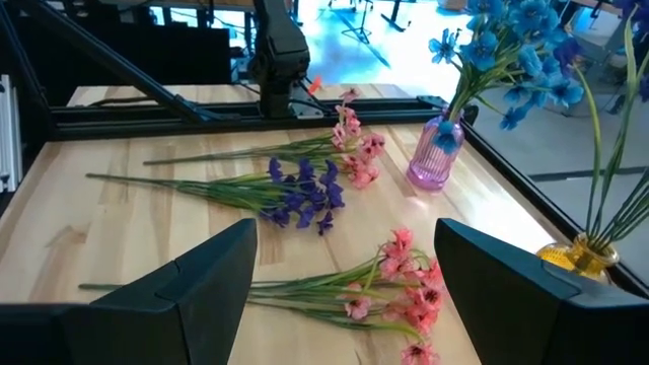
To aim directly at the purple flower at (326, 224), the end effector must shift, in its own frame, down.
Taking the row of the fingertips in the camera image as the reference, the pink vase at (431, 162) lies above it.
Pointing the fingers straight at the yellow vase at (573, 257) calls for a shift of 223 millimeters right and 119 millimeters down.
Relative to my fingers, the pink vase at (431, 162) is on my right.
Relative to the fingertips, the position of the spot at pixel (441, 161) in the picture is higher.
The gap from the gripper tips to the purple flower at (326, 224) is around 322 millimeters.
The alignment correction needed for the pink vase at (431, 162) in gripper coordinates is 155 millimeters right and 97 millimeters down.
